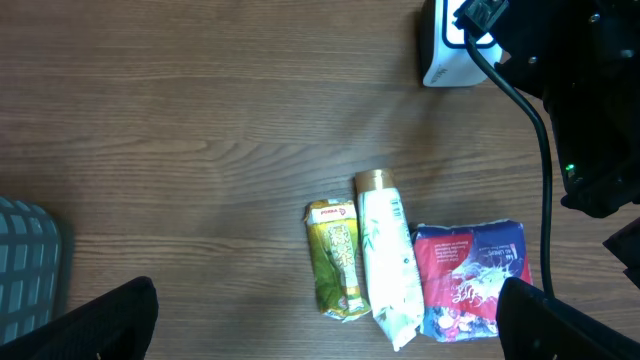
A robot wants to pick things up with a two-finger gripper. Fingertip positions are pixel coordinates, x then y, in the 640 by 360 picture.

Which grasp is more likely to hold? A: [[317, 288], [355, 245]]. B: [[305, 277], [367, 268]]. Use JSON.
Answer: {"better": "B", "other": "slips"}

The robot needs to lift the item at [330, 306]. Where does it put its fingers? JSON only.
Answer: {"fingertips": [[308, 269], [364, 263]]}

